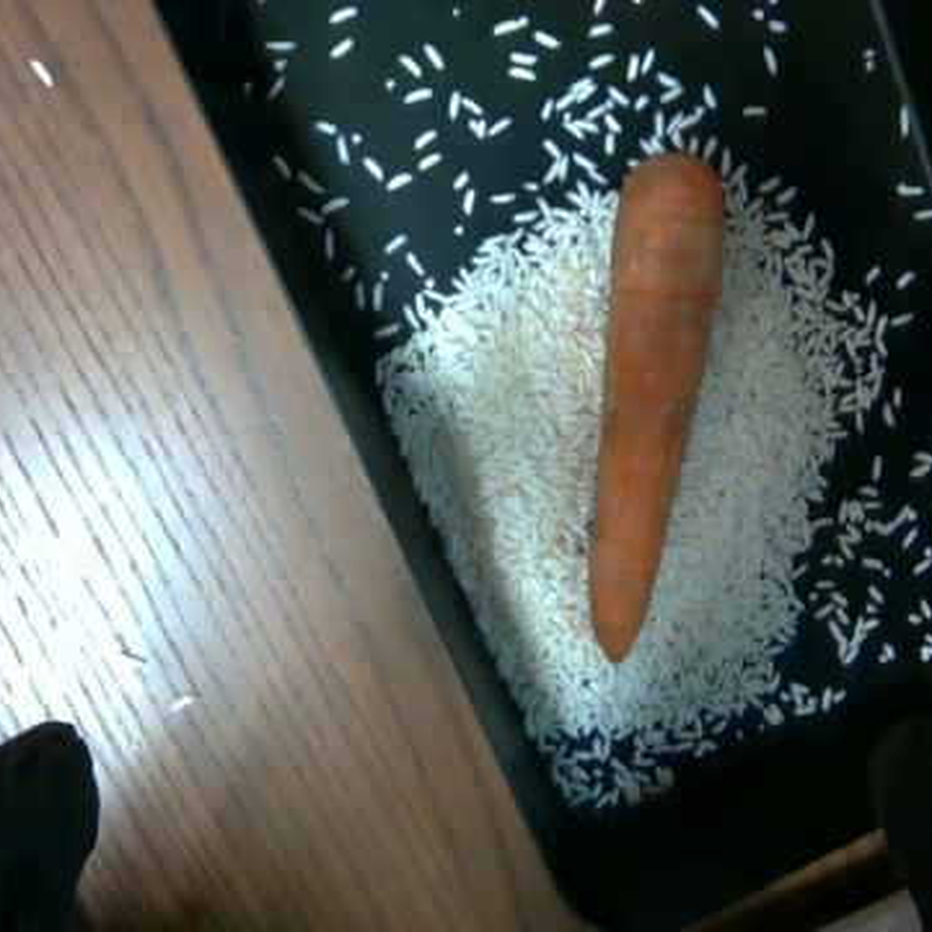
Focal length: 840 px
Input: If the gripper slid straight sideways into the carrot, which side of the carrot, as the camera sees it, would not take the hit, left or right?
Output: Right.
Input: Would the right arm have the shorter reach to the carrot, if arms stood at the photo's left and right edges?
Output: Yes.
